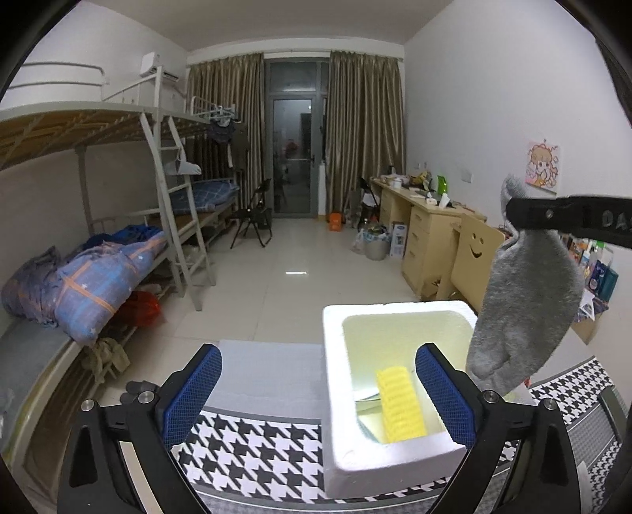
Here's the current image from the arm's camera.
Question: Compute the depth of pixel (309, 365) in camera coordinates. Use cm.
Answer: The depth is 38.0 cm.

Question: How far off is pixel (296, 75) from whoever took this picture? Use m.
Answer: 2.764 m, roughly.

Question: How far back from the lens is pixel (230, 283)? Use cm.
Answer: 202.8 cm.

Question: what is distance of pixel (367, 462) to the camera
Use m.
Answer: Depth: 0.112 m.

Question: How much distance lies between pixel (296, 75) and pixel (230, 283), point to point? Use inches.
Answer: About 126.5 in.

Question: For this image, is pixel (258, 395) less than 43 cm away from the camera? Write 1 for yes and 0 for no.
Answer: 1

